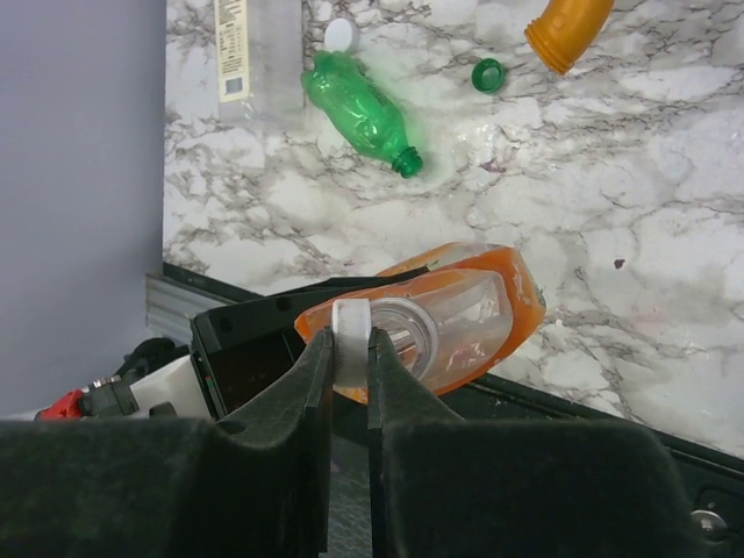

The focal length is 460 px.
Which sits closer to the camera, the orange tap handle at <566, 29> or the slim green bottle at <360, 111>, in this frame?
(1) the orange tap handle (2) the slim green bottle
1
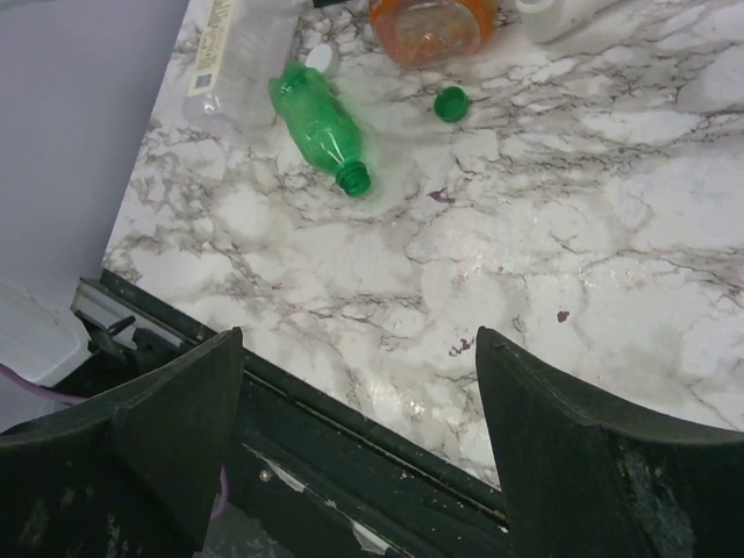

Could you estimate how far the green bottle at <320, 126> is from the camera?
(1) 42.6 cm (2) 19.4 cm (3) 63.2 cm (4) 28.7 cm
1
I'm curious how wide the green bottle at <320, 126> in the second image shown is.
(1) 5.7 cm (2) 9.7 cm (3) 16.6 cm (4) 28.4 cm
1
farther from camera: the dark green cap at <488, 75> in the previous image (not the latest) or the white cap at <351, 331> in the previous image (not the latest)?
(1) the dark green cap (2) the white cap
1
